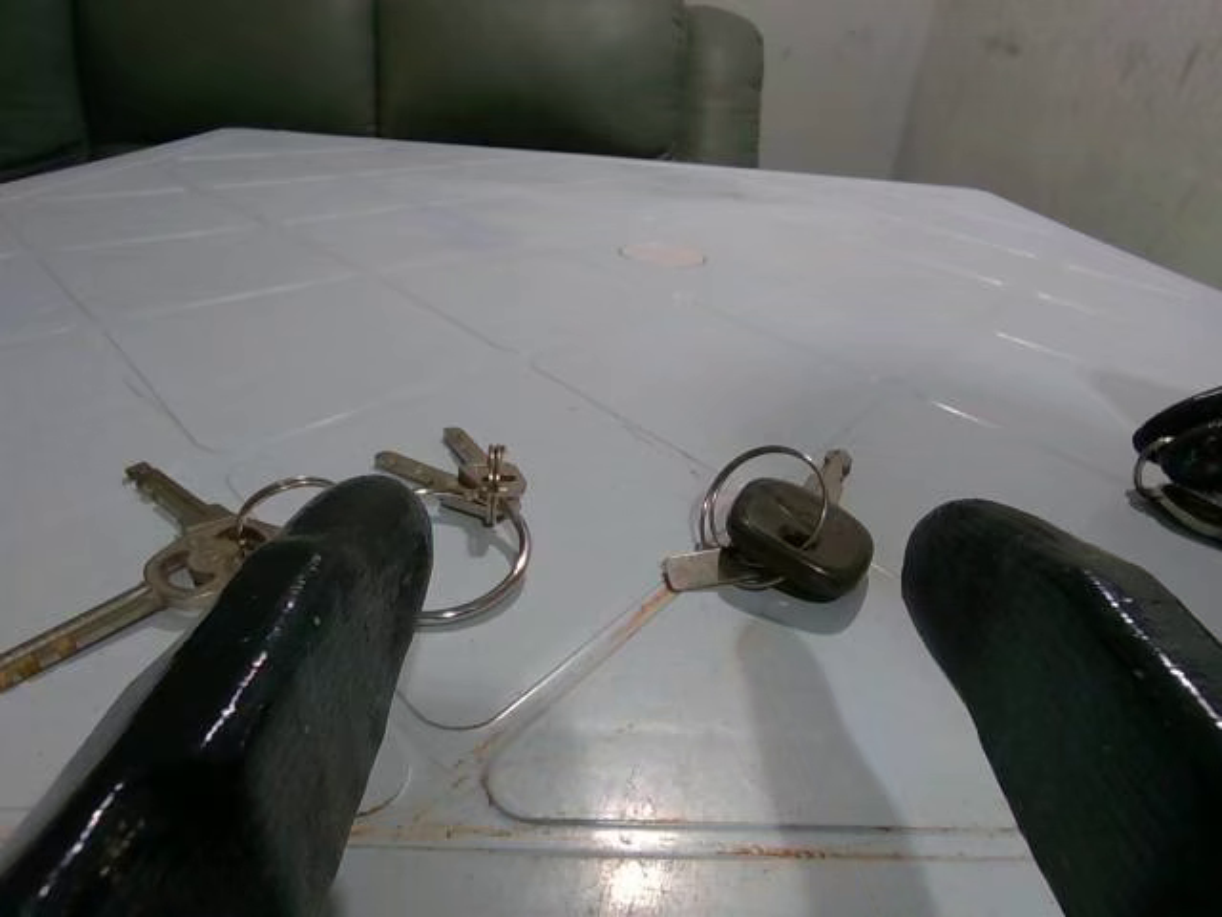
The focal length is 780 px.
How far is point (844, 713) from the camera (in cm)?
14.3
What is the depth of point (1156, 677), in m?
0.06
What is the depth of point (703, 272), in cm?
41.7
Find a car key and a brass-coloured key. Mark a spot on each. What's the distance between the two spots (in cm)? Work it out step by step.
Car key: pixel (774, 514), depth: about 17.7 cm
Brass-coloured key: pixel (205, 554), depth: about 15.9 cm
Gap in the image plane: about 12.1 cm
Depth gap = 17.7 - 15.9 = 1.8 cm
Distance = sqrt(gap in the image plane^2 + depth gap^2) = sqrt(12.1^2 + 1.8^2) = 12.2 cm
